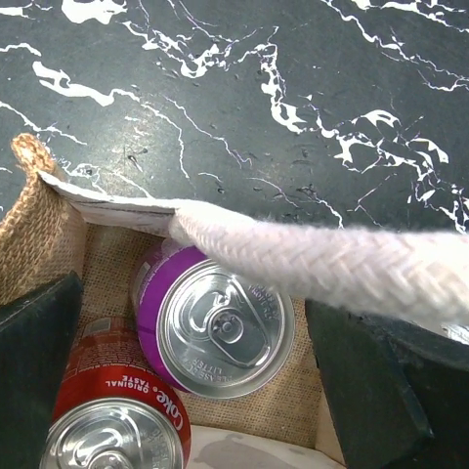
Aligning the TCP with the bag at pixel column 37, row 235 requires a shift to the left.
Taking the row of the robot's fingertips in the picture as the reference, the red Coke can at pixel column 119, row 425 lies below it.
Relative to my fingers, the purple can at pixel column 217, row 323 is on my right.
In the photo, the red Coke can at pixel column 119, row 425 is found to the left of the gripper.
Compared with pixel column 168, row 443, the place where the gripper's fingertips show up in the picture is higher.
